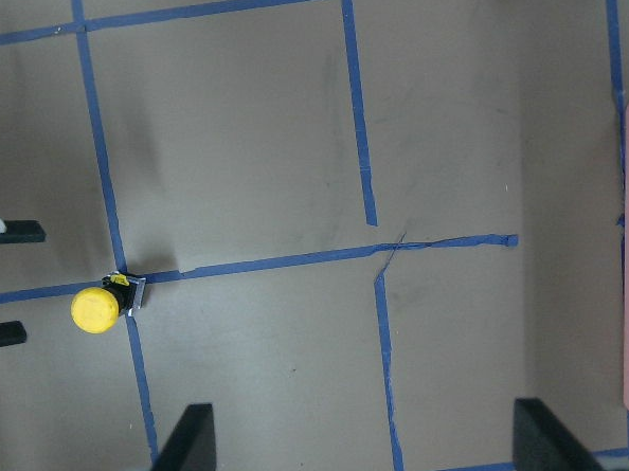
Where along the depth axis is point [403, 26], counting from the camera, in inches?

Its depth is about 17.3 in.

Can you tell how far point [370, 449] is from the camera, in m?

It's 0.489 m away.

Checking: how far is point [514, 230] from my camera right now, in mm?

Roughly 460 mm from the viewpoint.

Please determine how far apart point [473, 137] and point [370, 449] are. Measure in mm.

Straight line: 320 mm.

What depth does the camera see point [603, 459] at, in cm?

Estimated at 48.4 cm.

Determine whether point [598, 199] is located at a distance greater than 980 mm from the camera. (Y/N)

N

